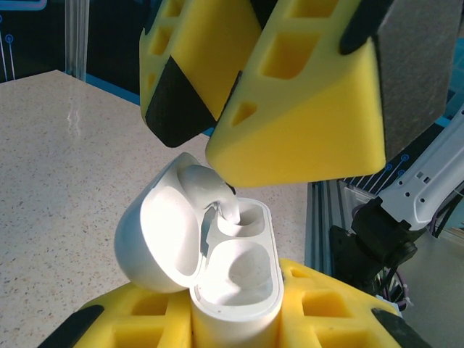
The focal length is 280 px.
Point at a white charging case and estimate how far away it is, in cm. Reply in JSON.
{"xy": [176, 244], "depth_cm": 6.8}
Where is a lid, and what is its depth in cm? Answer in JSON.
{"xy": [158, 232], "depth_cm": 6.4}
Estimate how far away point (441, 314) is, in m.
0.485
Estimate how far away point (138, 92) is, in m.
0.780
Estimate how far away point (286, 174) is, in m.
0.067
